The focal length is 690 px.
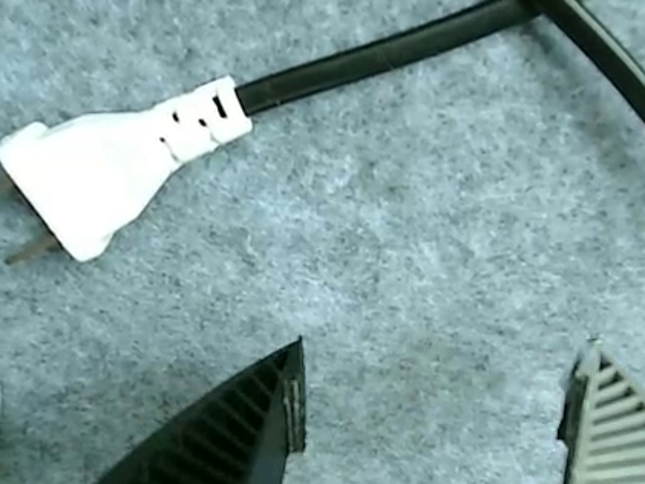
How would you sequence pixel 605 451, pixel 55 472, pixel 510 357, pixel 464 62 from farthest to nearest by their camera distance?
1. pixel 55 472
2. pixel 510 357
3. pixel 464 62
4. pixel 605 451

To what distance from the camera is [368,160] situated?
0.401ft

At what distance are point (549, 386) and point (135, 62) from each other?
10.4 cm

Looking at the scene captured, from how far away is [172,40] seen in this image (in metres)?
0.114

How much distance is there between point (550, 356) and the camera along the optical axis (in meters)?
0.142

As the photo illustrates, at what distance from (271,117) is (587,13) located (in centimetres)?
5.2

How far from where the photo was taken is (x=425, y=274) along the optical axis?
0.132 meters

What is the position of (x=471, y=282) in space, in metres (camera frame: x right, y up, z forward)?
(0.029, -0.008, 0.133)

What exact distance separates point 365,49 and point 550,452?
10.1cm

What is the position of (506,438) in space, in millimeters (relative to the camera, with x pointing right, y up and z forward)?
(42, -44, 154)

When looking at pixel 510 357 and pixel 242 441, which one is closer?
pixel 242 441

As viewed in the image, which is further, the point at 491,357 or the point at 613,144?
the point at 491,357

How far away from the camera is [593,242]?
0.420ft

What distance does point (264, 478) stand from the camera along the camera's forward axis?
104 mm

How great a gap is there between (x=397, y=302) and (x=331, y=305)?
1.3 cm

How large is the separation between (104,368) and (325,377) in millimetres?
47

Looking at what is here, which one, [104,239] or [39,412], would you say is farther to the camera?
[39,412]

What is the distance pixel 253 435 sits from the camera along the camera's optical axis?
106 mm

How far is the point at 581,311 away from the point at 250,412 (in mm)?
69

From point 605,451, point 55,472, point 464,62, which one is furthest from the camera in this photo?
point 55,472

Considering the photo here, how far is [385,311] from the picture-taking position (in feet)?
0.449

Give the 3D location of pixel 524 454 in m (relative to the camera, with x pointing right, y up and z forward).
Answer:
(0.046, -0.049, 0.156)

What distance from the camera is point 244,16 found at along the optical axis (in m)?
0.112
